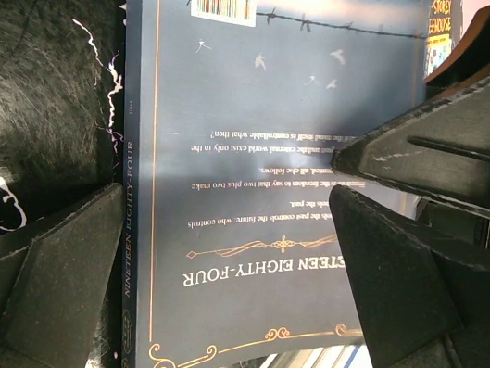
(1) Is the target, the dark blue-grey book near (x=275, y=34), left or right of where the fingers are? Tell me briefly.
Solution: Pretty sure it's right.
(2) how far do the fingers have to go forward to get to the dark blue-grey book near (x=275, y=34)
Tell me briefly.
Solution: About 6.6 centimeters, forward only.
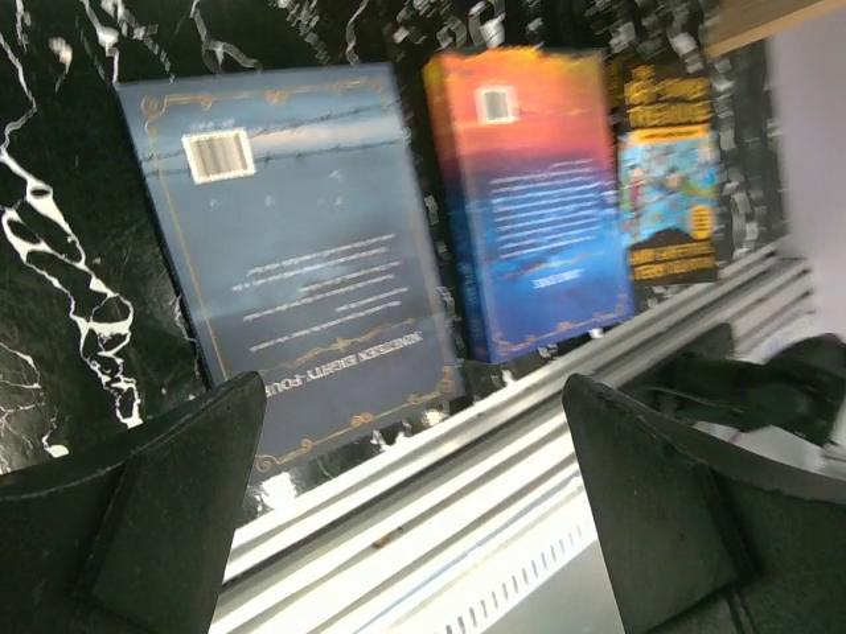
(3) Is the target, the dark blue-grey book near (x=280, y=177), left or right of where the fingers are? Tell me briefly.
Solution: Pretty sure it's left.
(4) how far do the fingers have to go forward to get to the dark blue-grey book near (x=280, y=177)
Tell me briefly.
Solution: About 15.5 centimeters, forward only.
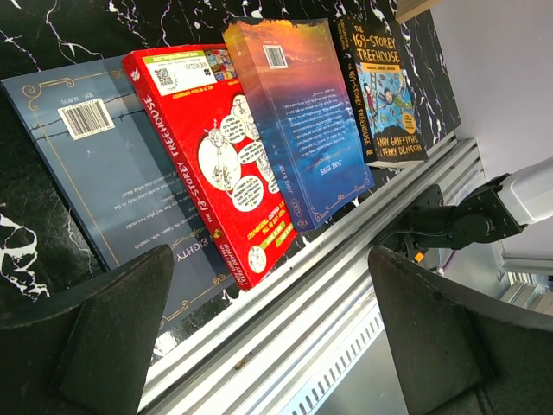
(5) Is the target, the dark blue-grey book near (x=92, y=134), left or right of where the fingers are? Tell me briefly.
Solution: Pretty sure it's left.
(6) how far do the fingers have to go forward to get to the dark blue-grey book near (x=92, y=134)
Tell me briefly.
Solution: About 11.8 centimeters, forward only.
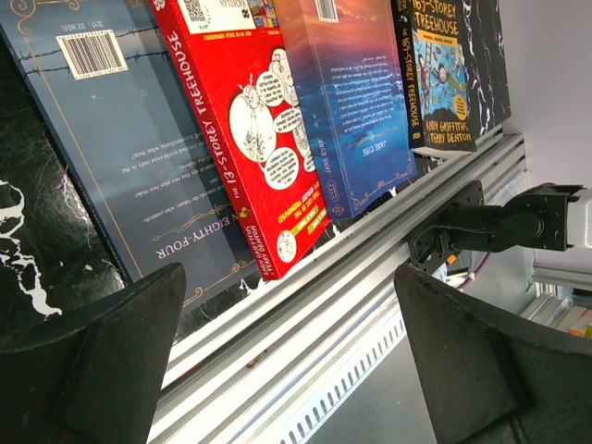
(7) Is the target, the dark blue-grey book near (x=91, y=57), left or right of where the fingers are? Tell me briefly.
Solution: Pretty sure it's left.
(8) how far do the fingers have to go forward to get to the dark blue-grey book near (x=91, y=57)
Tell me briefly.
Solution: About 12.4 centimeters, forward only.
